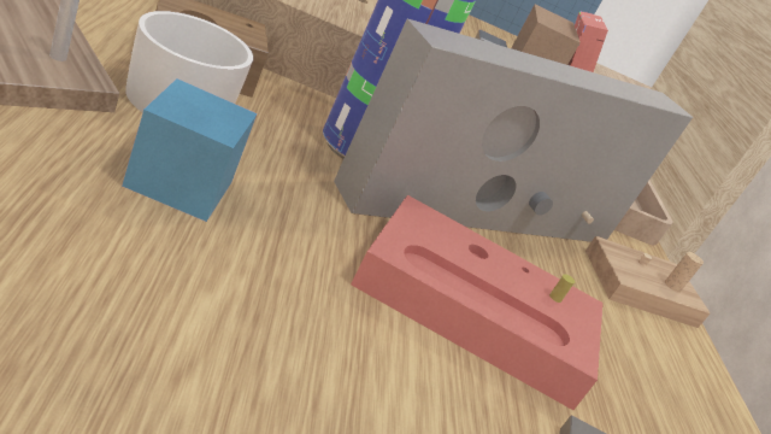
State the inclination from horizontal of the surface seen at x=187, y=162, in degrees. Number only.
90

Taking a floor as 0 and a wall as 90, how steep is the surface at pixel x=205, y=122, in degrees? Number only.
0

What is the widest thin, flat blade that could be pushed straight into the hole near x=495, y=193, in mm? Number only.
28

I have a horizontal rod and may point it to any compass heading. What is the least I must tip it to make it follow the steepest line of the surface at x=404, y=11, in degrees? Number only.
90

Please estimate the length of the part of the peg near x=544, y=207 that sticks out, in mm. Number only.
8

